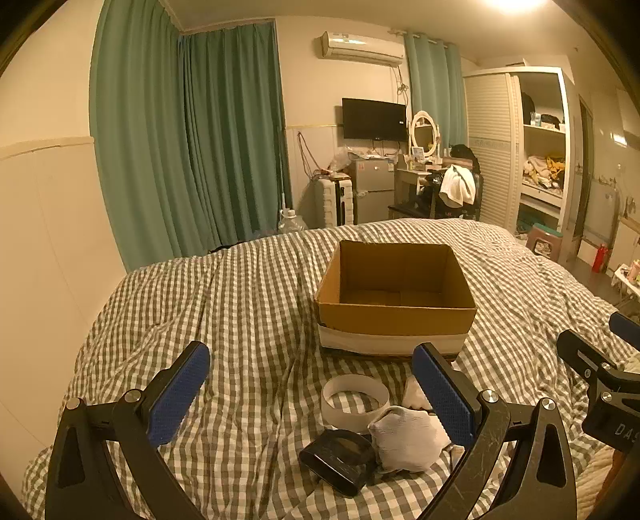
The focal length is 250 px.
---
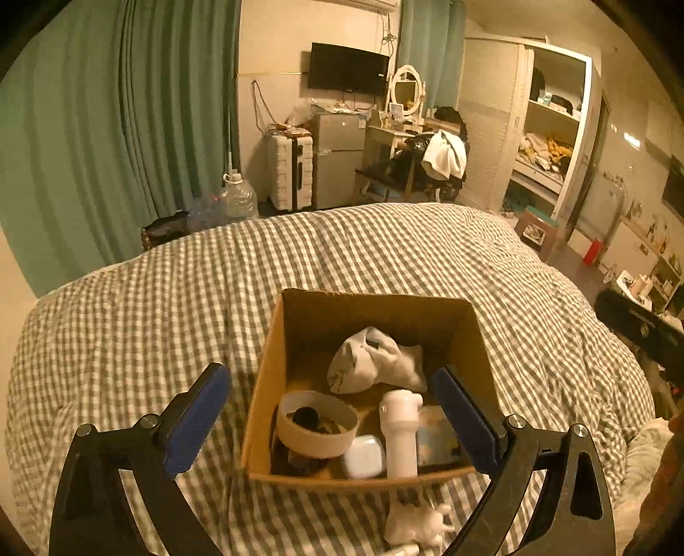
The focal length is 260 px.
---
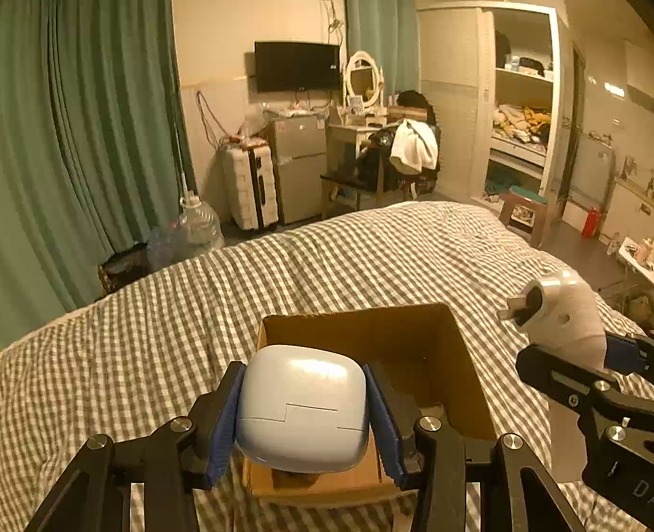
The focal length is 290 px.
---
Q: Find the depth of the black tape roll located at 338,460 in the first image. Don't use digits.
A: nineteen centimetres
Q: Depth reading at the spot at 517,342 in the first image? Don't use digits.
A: thirty-three centimetres
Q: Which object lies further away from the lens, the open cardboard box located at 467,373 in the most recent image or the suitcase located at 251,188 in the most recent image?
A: the suitcase
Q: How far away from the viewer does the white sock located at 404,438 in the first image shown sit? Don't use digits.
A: nineteen centimetres
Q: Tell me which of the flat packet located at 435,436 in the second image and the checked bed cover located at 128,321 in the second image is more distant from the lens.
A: the checked bed cover
